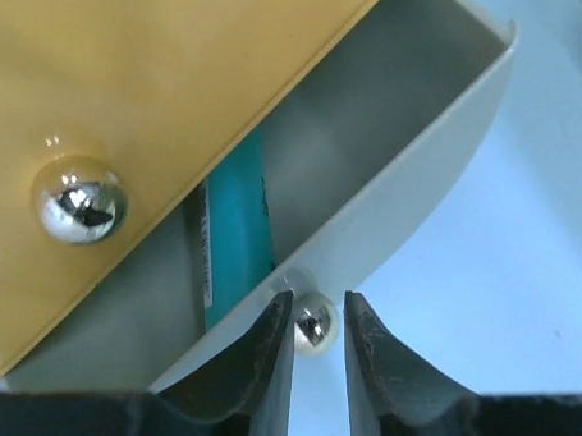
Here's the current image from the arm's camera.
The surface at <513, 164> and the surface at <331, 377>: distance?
Around 5 inches, point to point.

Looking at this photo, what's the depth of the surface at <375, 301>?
The depth is 9 inches.

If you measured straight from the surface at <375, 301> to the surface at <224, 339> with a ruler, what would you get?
It comes to 4 inches.

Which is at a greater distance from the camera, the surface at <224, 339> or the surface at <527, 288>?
The surface at <527, 288>, it's more distant.

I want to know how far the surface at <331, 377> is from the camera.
9 inches or so.

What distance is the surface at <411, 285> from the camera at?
9 inches from the camera.

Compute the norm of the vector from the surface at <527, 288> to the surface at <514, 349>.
Roughly 1 inch in a straight line.

